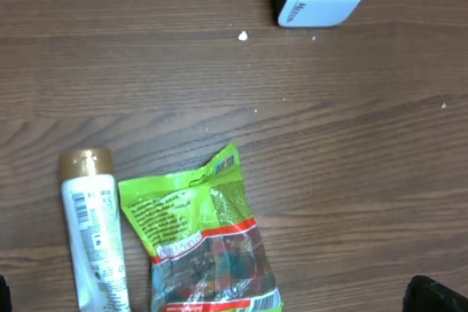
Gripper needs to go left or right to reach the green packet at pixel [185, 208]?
left
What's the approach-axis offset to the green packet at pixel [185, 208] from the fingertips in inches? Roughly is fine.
roughly 8 inches
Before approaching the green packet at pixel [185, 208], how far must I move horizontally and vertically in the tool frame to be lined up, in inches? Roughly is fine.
1 inch left / 4 inches down
